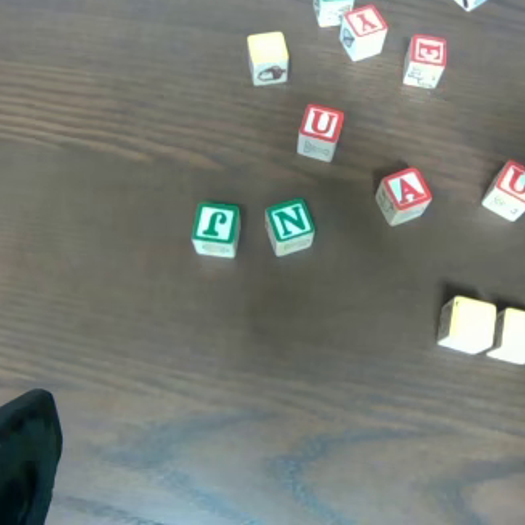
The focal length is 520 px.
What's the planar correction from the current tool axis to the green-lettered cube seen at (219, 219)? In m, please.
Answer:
0.055 m left; 0.082 m down
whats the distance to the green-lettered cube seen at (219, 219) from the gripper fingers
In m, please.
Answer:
0.289 m
